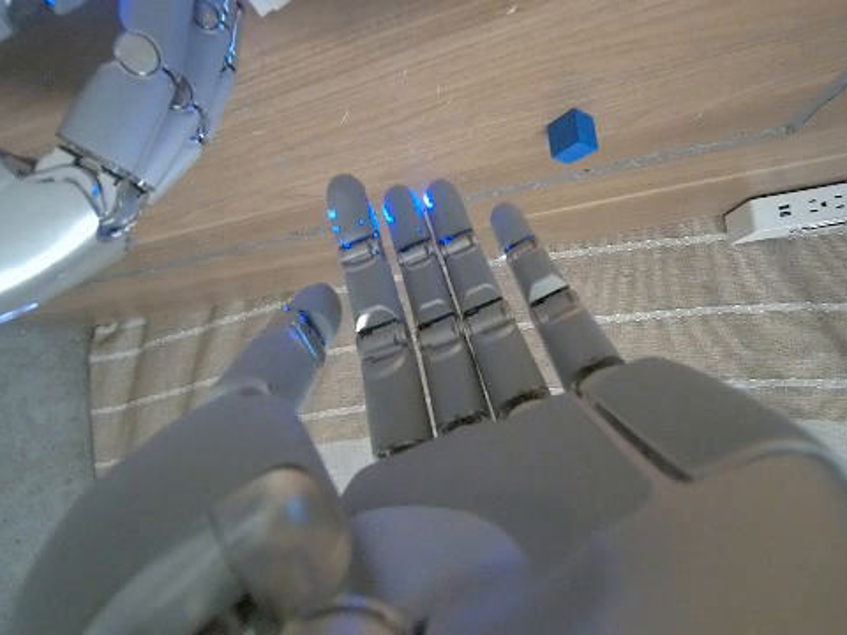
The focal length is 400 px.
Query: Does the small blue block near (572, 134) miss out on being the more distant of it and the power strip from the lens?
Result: yes
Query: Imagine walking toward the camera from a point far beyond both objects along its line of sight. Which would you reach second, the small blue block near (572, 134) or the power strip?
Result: the small blue block
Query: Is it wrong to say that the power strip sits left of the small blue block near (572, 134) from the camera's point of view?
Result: yes
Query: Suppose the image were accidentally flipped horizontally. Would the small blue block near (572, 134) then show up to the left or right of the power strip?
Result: right
